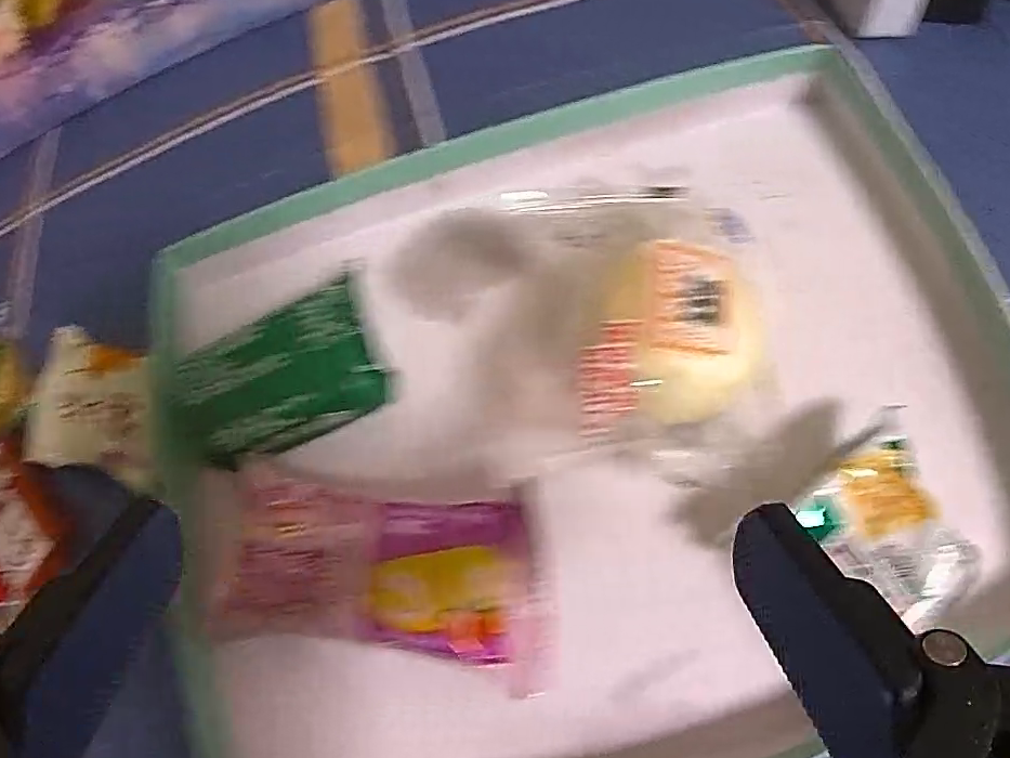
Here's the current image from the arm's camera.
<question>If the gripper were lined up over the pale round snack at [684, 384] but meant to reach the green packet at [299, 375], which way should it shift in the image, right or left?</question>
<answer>Left</answer>
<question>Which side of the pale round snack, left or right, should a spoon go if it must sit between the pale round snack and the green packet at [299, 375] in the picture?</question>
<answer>Left</answer>
